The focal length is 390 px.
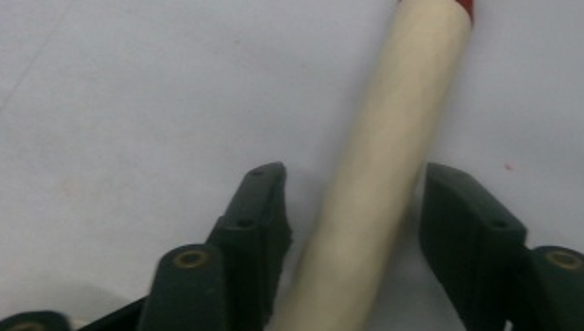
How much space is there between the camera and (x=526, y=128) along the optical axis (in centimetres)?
11.6

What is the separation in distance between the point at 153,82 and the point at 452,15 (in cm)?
9.5

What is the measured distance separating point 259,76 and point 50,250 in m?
0.080

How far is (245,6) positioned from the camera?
137 millimetres

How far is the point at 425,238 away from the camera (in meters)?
0.095

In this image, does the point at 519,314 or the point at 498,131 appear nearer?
the point at 519,314

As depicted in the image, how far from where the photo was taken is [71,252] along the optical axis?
0.369 feet

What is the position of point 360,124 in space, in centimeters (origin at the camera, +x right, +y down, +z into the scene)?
(2.0, -1.1, 10.9)

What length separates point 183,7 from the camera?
5.44 inches

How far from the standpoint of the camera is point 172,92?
127 millimetres

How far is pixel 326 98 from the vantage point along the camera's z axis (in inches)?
4.87

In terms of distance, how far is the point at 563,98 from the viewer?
119 millimetres

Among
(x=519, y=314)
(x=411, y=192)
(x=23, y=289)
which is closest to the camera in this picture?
(x=519, y=314)

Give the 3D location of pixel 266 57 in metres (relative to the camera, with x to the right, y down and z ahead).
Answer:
(-0.008, -0.036, 0.130)

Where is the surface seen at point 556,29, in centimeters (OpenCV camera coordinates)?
(9.2, -4.7, 12.7)

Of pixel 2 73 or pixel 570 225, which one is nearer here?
pixel 570 225

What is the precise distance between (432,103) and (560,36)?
0.063 metres

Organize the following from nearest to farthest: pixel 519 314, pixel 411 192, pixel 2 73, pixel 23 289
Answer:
pixel 519 314
pixel 411 192
pixel 23 289
pixel 2 73

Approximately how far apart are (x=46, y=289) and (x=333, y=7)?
4.86 inches

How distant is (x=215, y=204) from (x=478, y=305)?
0.246 feet

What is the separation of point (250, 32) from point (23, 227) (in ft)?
0.297

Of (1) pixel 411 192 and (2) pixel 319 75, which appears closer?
(1) pixel 411 192

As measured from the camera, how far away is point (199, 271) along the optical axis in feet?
0.210
